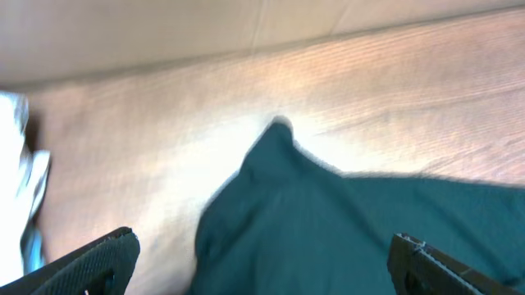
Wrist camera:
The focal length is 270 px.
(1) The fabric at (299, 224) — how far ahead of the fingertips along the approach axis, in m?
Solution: That'd be 0.211 m.
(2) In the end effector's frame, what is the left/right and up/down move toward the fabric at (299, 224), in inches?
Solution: Move 2.0 in to the right and 7.1 in down.
